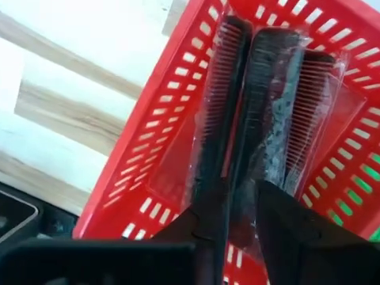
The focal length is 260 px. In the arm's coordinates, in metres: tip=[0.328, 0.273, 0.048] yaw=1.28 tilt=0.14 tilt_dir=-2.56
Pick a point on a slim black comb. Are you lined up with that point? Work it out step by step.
Slim black comb: at (231, 88)
Going straight down, the gripper lands at: (243, 170)
Error right in the picture ≈ -0.008 m
Error up in the picture ≈ 0.039 m
Picture right, in the arm's axes = (cos(yaw), sin(yaw)) = (cos(1.28), sin(1.28)) = (0.287, 0.958)
Picture up, in the arm's axes = (-sin(yaw), cos(yaw)) = (-0.958, 0.287)
Move = error right × picture right + error up × picture up = -0.008 × (0.287, 0.958) + 0.039 × (-0.958, 0.287) = (-0.040, 0.004) m
Goal = tip + move = (0.328, 0.273) + (-0.040, 0.004) = (0.288, 0.277) m
Length of the move = √((-0.040)² + 0.004²) = 0.040 m
Lined up (within 0.02 m)? 0.040 ≥ 0.02, so no
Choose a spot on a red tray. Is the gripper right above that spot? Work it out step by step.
Red tray: at (145, 182)
Going straight down, the gripper lands at: (243, 170)
Error right in the picture ≈ -0.064 m
Error up in the picture ≈ -0.023 m
Picture right, in the arm's axes = (cos(yaw), sin(yaw)) = (cos(1.28), sin(1.28)) = (0.287, 0.958)
Picture up, in the arm's axes = (-sin(yaw), cos(yaw)) = (-0.958, 0.287)
Move = error right × picture right + error up × picture up = -0.064 × (0.287, 0.958) + (-0.023) × (-0.958, 0.287) = (0.004, -0.068) m
Goal = tip + move = (0.328, 0.273) + (0.004, -0.068) = (0.332, 0.205) m
Length of the move = √(0.004² + (-0.068)²) = 0.068 m
Lined up (within 0.02 m)? 0.068 ≥ 0.02, so no
